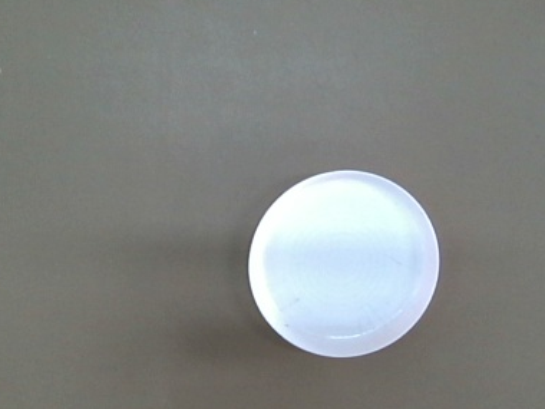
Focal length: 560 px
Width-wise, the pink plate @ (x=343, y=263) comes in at 18.6 centimeters.
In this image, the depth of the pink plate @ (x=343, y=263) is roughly 55.4 centimeters.
